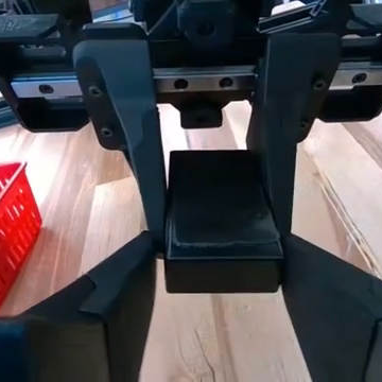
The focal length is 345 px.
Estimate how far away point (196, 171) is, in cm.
12.9
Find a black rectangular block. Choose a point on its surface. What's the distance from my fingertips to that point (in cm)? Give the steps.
Where the fingertips would meet: pixel (218, 253), depth ≈ 11.0 cm
Black rectangular block: pixel (222, 222), depth ≈ 10.7 cm
Forward = object depth - fingertip depth = 10.7 - 11.0 = -0.3 cm
Right of the fingertips ≈ 0.1 cm
Down from the fingertips ≈ -1.0 cm
Total distance = sqrt(forward^2 + right^2 + down^2) = sqrt((-0.3)^2 + 0.1^2 + (-1.0)^2) = 1.0 cm
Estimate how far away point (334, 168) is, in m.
0.250
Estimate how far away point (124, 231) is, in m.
0.257
